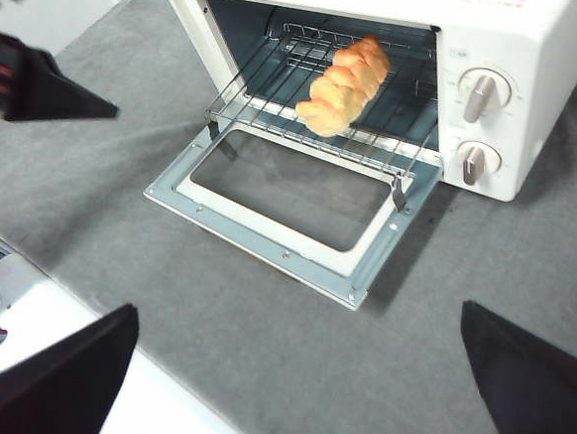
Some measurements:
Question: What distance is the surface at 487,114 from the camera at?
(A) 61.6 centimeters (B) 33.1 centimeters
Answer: (B) 33.1 centimeters

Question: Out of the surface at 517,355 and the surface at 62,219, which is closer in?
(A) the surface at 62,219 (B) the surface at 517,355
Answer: (B) the surface at 517,355

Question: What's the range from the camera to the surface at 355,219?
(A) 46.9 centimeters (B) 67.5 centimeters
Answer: (A) 46.9 centimeters

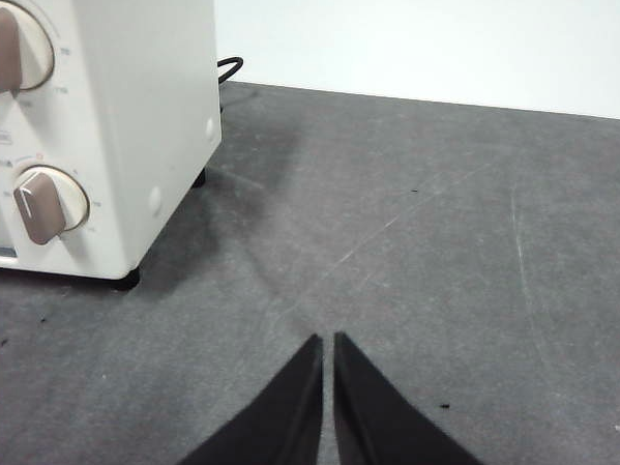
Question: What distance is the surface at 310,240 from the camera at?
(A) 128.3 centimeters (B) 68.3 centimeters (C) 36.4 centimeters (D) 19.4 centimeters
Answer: (C) 36.4 centimeters

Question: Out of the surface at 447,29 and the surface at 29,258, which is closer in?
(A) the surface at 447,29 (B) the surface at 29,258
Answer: (B) the surface at 29,258

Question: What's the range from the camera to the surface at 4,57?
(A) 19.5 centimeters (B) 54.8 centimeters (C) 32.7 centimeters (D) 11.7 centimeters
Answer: (A) 19.5 centimeters

